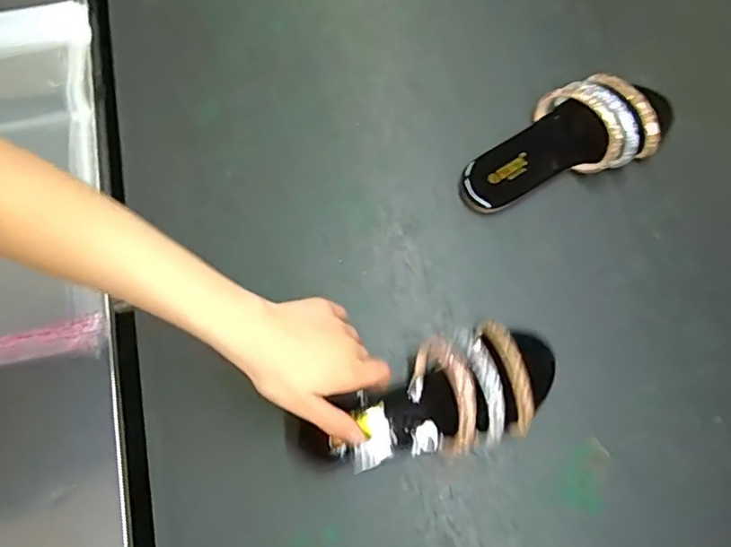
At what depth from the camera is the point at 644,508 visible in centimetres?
51.2

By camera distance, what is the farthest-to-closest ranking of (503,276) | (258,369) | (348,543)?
(503,276)
(348,543)
(258,369)

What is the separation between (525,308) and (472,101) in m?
0.238

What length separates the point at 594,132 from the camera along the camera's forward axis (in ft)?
1.928

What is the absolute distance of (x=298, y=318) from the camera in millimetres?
408

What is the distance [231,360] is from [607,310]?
0.386m

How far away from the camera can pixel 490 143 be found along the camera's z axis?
0.591 m

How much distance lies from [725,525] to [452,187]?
41.2 cm

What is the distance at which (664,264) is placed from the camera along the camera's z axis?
57.5cm

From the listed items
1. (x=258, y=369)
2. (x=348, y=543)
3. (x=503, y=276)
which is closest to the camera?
(x=258, y=369)

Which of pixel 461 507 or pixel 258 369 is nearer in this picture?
pixel 258 369

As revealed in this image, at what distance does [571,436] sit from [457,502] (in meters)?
0.126

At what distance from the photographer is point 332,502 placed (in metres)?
0.498

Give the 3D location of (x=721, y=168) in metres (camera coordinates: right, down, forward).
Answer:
(0.390, -0.116, 0.603)

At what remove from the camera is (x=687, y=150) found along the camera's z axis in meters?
0.607

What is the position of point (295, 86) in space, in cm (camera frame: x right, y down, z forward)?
(-7.7, -20.8, 61.2)

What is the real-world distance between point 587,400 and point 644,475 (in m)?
0.082

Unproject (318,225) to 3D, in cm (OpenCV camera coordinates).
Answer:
(-5.0, -5.1, 58.4)

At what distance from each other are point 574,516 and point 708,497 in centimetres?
13.0

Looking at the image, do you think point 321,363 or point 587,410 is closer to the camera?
point 321,363

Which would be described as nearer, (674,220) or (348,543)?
(348,543)

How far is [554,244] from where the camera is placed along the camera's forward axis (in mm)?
573

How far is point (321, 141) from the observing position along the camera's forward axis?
0.595 meters
